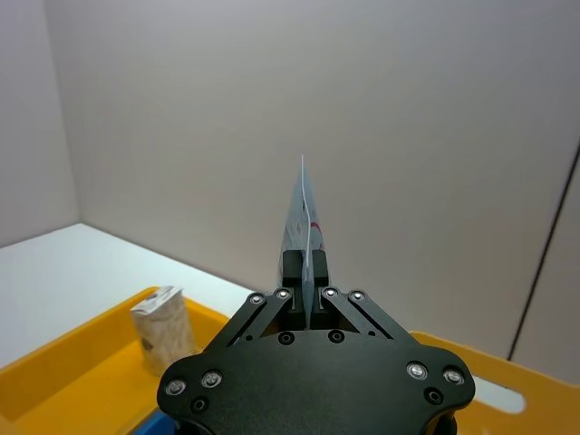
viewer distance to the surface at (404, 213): 42.5 cm
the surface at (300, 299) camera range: 15.1 cm
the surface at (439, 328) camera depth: 44.7 cm
